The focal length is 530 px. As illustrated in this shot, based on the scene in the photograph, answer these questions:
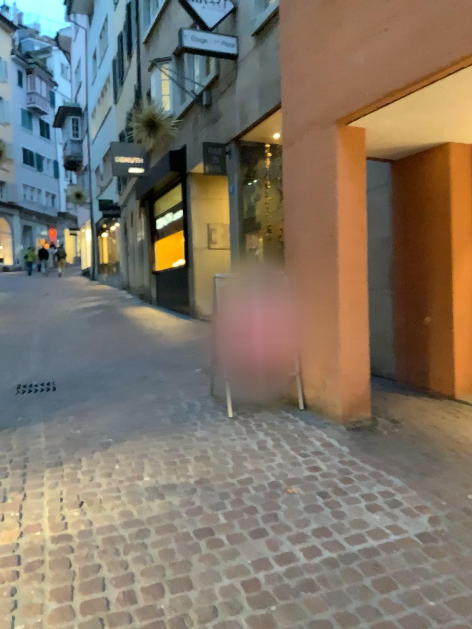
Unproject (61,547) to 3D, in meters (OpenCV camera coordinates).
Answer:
(-0.77, 1.07, 2.35)

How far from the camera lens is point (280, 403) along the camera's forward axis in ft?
14.5

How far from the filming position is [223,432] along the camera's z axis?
376 cm

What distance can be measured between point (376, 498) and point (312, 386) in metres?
1.46

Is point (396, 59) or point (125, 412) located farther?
point (125, 412)

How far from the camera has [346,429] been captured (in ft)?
12.3

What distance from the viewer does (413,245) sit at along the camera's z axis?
4742 mm

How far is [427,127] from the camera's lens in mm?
3900

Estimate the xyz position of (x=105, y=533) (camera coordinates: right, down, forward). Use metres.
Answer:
(-0.60, 1.05, 2.46)

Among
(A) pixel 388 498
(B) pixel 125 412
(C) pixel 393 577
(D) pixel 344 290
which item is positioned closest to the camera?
(C) pixel 393 577

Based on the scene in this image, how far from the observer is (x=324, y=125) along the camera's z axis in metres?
3.89

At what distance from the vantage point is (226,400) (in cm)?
420

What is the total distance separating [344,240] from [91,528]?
101 inches

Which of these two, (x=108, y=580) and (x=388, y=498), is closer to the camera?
(x=108, y=580)

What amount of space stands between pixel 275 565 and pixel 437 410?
241cm

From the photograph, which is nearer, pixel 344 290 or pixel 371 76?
pixel 371 76

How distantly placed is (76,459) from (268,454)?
1214mm

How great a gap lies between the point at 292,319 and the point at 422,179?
1.75 m

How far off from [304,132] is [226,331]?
1.69m

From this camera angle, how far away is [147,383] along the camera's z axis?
16.4 feet

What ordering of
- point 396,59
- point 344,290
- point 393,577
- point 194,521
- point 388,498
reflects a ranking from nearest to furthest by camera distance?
point 393,577 < point 194,521 < point 388,498 < point 396,59 < point 344,290

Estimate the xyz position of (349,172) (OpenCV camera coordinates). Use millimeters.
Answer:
(843, -1002, 3887)

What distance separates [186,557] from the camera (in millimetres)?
2254
